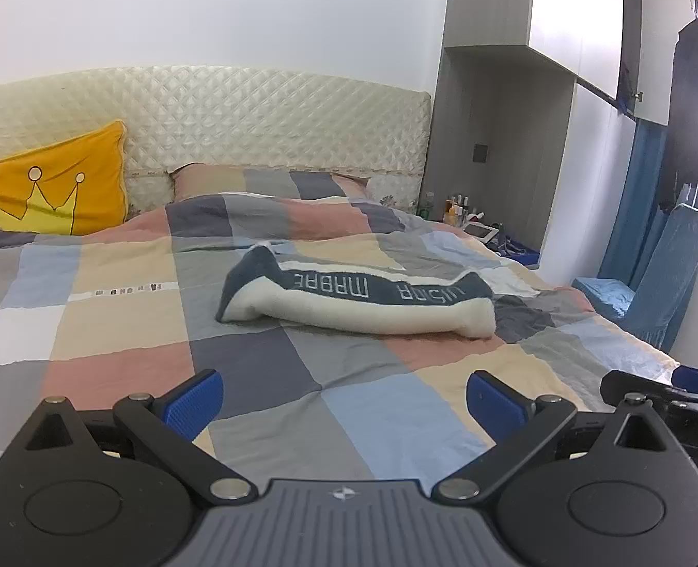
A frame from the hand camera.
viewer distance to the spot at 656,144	155 centimetres
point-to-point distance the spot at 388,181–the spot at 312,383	119 centimetres
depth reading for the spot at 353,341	67 centimetres
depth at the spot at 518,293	93 centimetres
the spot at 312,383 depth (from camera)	54 centimetres
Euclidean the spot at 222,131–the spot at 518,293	107 centimetres
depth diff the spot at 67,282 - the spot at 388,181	-87 centimetres
